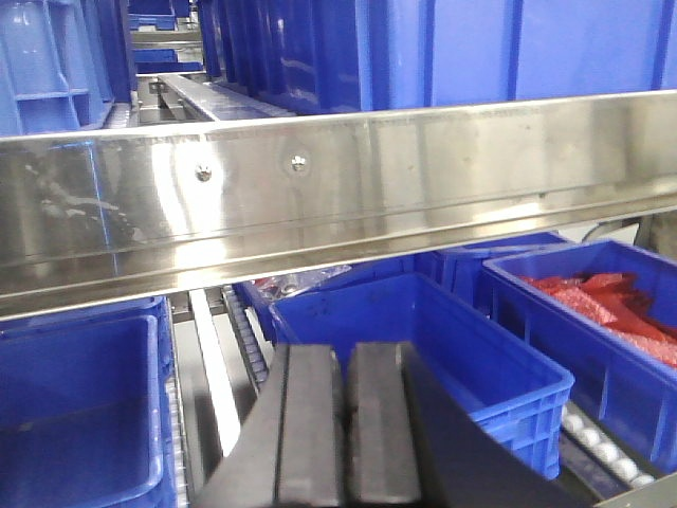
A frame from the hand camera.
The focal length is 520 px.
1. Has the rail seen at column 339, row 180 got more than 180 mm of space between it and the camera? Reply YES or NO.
YES
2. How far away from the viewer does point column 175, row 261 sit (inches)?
The camera sees point column 175, row 261 at a depth of 12.5 in.
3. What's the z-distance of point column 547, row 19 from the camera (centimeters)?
Point column 547, row 19 is at a depth of 37.5 cm.
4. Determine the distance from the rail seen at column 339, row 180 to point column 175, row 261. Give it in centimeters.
The straight-line distance between the rail seen at column 339, row 180 and point column 175, row 261 is 11.4 cm.
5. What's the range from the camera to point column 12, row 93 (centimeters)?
Point column 12, row 93 lies at roughly 30.1 cm from the camera.
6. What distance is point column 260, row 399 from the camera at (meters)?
Point column 260, row 399 has a depth from the camera of 0.100 m.
